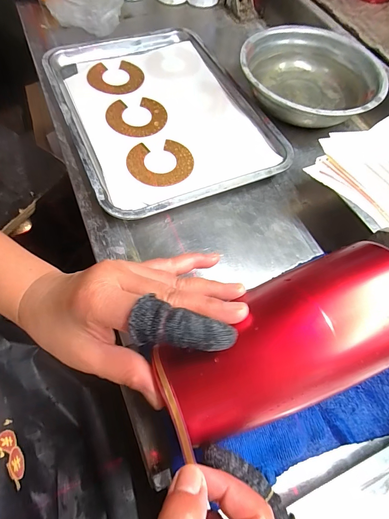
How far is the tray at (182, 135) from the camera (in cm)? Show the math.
Opposite edges: (96, 196), (284, 136)
True size ≈ 27.7 cm
Size in the image = √((284 − 96)² + (196 − 136)²) = 197 px
Focal length ≈ 310 px
Depth = focal length × true size ÷ size in the image = 310 × 27.7 ÷ 197 = 43.6 cm
